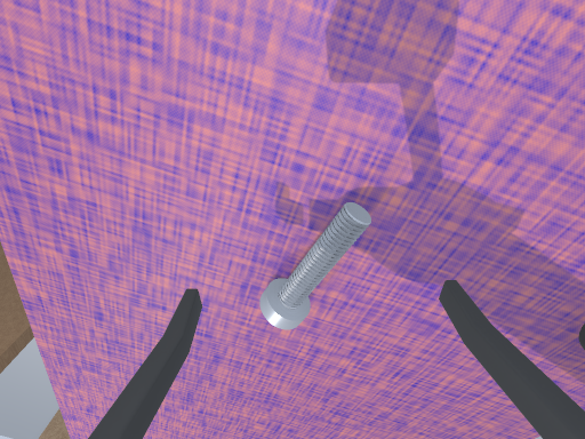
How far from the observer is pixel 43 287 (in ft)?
0.992

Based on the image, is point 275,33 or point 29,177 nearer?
point 275,33

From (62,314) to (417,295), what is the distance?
1.174ft

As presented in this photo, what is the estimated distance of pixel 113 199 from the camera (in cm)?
22.8

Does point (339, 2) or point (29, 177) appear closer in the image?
point (339, 2)

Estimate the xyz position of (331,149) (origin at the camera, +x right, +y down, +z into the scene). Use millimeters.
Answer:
(24, -42, 185)

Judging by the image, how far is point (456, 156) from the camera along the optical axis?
0.177 metres

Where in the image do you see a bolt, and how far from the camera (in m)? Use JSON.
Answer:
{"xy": [312, 269], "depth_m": 0.204}

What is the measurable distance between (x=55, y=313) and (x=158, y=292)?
140 millimetres

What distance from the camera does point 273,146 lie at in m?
0.188

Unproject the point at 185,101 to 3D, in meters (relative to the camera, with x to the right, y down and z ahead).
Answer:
(-0.063, -0.069, 0.179)

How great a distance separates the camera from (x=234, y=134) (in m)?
0.187

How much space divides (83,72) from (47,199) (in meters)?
0.114

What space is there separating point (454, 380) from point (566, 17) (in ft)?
0.991

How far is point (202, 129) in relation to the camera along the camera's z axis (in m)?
0.188

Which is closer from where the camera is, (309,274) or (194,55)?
(194,55)

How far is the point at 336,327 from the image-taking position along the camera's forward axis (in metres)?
0.280

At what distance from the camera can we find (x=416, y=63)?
0.504ft
